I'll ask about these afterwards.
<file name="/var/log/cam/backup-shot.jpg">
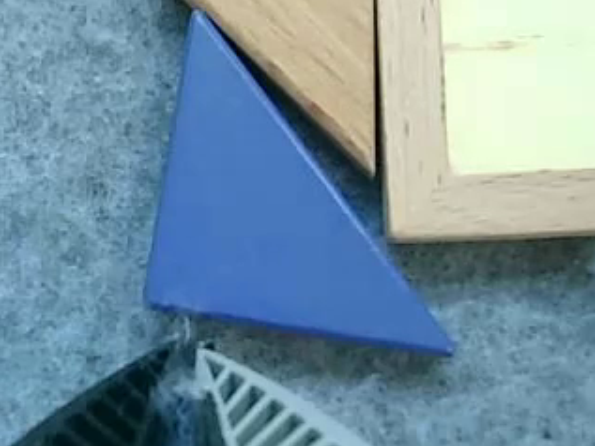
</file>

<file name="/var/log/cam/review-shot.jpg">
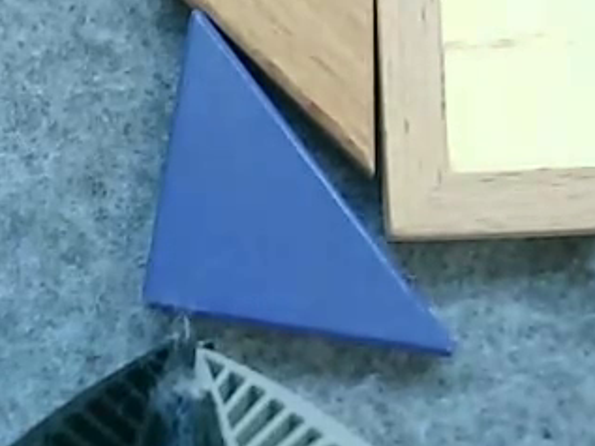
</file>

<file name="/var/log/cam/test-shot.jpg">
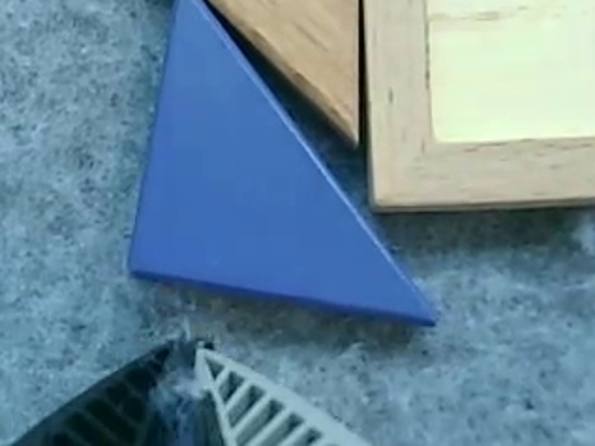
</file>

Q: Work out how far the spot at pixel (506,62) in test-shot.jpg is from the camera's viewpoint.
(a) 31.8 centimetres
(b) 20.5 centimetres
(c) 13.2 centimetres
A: (c) 13.2 centimetres
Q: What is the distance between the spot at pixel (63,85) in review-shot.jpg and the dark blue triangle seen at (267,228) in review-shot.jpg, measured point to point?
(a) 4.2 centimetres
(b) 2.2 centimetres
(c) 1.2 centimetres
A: (a) 4.2 centimetres
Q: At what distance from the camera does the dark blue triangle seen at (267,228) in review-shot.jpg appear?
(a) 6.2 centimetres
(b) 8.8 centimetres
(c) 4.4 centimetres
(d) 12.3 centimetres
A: (d) 12.3 centimetres
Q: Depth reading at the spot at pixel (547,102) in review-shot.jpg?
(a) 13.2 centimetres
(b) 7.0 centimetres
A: (a) 13.2 centimetres
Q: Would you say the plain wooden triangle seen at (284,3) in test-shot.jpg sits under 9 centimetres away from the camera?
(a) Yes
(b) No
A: (b) No
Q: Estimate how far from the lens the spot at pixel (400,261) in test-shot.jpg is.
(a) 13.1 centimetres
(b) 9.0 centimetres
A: (a) 13.1 centimetres
